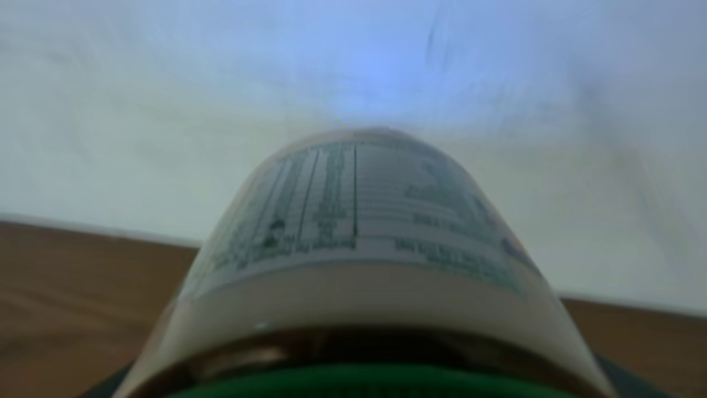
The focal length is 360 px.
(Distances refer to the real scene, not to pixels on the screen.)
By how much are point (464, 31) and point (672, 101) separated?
89 mm

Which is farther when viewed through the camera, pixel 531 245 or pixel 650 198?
pixel 531 245

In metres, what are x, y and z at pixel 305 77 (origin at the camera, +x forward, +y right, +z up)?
(0.157, -0.020, 0.052)

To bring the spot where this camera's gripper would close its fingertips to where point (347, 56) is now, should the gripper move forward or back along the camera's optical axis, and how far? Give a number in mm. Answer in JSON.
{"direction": "forward", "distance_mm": 53}

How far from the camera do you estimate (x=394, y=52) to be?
14.4 cm

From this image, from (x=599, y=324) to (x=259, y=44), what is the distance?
271mm

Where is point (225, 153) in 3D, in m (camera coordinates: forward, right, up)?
(0.195, -0.068, 0.024)

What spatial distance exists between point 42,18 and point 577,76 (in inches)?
8.92

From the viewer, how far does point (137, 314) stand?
228mm

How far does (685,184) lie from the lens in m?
0.168

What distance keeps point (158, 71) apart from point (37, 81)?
0.071 m

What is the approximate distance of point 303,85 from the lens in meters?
0.160

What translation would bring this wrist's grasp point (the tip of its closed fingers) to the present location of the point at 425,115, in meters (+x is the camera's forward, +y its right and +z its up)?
(0.067, 0.034, 0.072)

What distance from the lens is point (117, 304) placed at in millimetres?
231

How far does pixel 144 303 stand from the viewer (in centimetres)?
23.3

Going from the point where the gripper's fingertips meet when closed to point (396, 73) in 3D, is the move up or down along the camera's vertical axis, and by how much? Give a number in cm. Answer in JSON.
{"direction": "up", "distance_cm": 8.7}

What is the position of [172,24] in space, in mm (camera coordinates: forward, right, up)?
(149, -74, 72)

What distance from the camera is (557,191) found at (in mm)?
181

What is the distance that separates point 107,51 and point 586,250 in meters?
0.271

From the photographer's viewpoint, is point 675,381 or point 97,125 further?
point 675,381

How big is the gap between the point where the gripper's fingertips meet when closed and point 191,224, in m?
0.185

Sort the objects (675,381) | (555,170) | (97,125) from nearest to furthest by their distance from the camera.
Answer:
(555,170)
(97,125)
(675,381)

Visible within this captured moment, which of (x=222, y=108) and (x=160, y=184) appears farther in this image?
(x=160, y=184)

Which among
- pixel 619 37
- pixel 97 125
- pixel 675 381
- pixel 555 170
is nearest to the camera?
pixel 619 37

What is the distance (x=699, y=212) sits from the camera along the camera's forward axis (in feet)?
0.585

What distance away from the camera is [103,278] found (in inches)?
9.60

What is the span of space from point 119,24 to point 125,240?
0.172 m
